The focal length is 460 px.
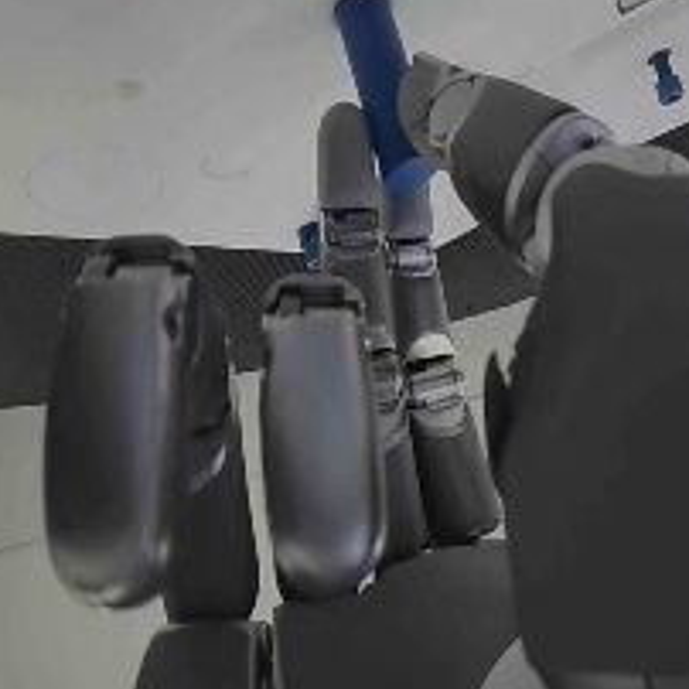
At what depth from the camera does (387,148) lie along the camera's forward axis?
11.7 centimetres

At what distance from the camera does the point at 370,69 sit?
116mm

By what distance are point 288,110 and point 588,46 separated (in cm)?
13.3

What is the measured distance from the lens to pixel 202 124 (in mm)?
181

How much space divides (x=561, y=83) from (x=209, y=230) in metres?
0.21

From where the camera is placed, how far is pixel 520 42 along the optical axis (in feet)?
0.52

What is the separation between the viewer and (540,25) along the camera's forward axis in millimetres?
149

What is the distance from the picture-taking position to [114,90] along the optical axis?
149mm

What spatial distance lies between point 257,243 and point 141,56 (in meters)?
0.18

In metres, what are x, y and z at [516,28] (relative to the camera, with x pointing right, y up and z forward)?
(0.061, 0.098, 0.150)

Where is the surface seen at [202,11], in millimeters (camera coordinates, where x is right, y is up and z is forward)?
(-49, 78, 127)

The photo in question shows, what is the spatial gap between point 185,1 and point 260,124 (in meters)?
0.07

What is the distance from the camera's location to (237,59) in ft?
0.49

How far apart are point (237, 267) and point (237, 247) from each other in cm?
5.5

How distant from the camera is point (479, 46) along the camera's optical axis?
15.8cm

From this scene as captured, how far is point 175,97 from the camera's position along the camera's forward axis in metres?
0.16

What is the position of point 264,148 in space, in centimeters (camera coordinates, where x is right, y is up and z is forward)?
(-4.0, 7.1, 20.8)

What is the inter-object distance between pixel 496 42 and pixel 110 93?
0.15 metres
